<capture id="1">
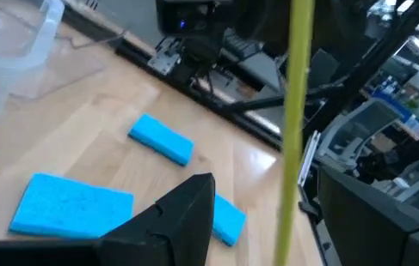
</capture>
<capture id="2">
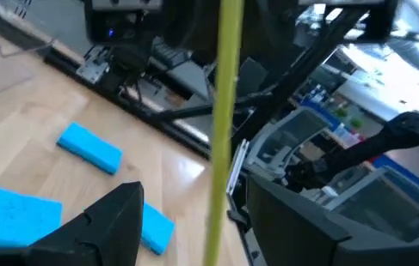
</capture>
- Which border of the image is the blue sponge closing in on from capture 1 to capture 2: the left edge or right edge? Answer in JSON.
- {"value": "left edge"}
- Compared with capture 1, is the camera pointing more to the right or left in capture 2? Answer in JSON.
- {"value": "right"}
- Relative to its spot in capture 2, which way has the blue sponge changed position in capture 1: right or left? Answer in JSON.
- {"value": "right"}
